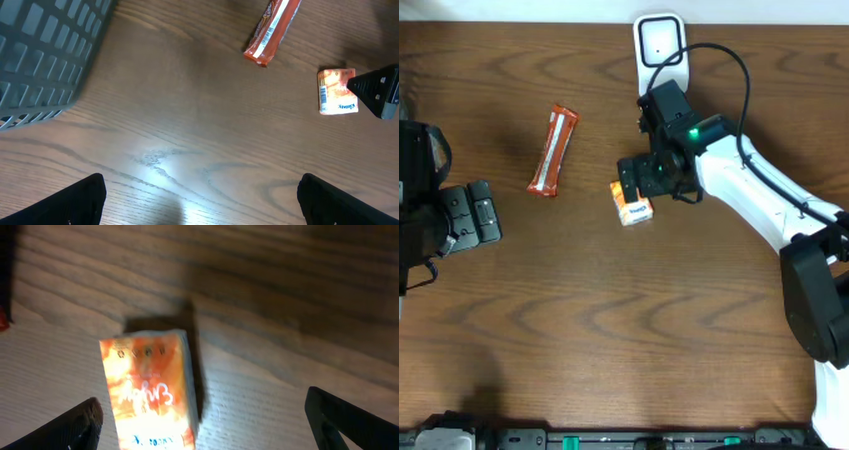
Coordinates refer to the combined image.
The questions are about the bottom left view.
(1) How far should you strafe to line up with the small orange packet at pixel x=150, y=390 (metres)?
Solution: Approximately 0.028 m to the left.
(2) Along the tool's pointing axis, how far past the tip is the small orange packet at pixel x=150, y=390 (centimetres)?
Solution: About 2.1 cm along the axis.
